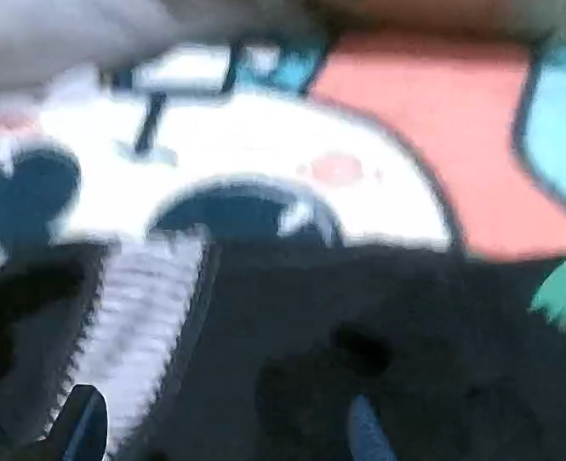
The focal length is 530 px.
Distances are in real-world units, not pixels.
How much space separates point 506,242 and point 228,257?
0.127m

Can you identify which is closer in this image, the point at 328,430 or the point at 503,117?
the point at 328,430

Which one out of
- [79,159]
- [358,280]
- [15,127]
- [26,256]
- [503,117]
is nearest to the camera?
[358,280]

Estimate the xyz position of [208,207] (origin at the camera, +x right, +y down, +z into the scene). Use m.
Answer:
(-0.038, -0.012, 0.268)

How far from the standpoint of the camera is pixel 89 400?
10.3 cm

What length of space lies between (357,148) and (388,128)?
0.023 meters

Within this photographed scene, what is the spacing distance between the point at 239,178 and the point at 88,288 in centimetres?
10.2

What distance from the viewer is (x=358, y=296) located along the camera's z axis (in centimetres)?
19.7

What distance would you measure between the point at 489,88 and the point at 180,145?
188mm

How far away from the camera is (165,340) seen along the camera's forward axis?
19.9 centimetres

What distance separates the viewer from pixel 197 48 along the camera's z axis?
0.364 meters

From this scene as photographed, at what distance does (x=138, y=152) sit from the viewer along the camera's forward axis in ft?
1.008

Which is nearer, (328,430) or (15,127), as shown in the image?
(328,430)

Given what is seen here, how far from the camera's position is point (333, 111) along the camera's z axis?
0.295 m

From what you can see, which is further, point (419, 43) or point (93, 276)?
point (419, 43)

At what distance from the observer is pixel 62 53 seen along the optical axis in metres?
0.341

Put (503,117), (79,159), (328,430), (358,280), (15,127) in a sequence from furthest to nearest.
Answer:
1. (15,127)
2. (79,159)
3. (503,117)
4. (358,280)
5. (328,430)

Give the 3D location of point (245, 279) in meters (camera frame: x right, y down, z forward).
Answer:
(-0.015, 0.020, 0.214)

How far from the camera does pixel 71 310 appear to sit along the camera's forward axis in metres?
0.208

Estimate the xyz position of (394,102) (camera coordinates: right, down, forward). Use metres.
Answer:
(0.065, -0.073, 0.291)

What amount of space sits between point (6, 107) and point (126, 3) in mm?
134

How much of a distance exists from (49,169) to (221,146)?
0.388ft

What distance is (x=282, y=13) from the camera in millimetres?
352
